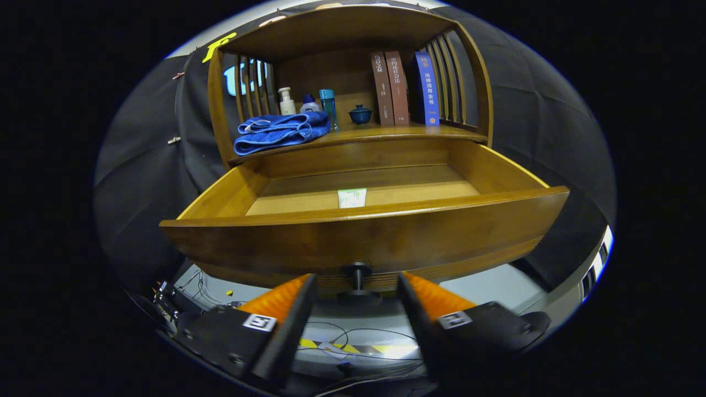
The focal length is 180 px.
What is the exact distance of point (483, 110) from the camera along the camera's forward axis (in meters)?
0.23

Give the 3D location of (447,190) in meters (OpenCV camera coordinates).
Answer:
(0.178, -0.035, 0.323)

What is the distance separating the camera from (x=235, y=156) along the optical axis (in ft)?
1.00

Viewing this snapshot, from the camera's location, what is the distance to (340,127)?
46.5 centimetres

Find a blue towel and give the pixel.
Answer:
[278,132]

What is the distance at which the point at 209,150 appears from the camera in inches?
33.40

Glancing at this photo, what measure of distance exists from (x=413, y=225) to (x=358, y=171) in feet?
1.15

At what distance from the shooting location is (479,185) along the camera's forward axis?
294 mm

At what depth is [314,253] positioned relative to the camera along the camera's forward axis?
12.7 cm

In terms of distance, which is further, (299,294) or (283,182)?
(283,182)

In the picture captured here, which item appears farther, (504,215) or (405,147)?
(405,147)

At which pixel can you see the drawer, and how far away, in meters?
[364,234], 0.116 meters

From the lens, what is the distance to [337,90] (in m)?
0.49

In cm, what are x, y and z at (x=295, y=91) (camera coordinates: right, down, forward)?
(-21.5, -46.2, 48.7)

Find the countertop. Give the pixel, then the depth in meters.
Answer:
(386, 133), 0.293 meters

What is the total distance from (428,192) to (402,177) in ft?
0.28

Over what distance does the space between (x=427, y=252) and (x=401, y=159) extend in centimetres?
35.2

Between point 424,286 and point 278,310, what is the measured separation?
9.5 centimetres

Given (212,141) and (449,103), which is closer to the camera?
(449,103)

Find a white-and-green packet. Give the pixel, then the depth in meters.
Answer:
(352, 197), 0.312 meters

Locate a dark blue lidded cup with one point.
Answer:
(360, 114)

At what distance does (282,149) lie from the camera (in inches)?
11.31
